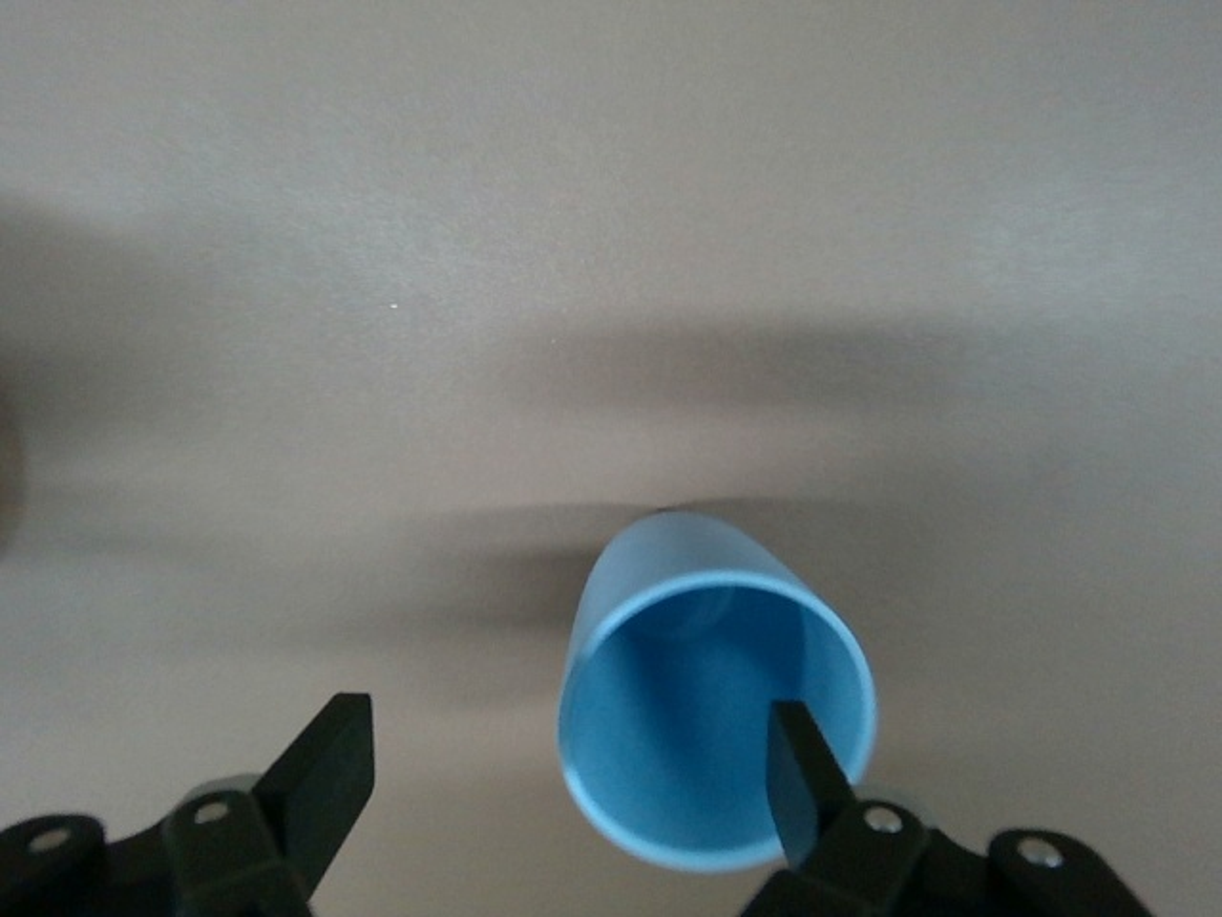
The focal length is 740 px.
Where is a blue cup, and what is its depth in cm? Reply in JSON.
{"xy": [697, 631], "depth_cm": 28.2}
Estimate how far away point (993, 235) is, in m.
0.264
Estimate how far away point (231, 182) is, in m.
0.250
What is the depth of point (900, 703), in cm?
30.1
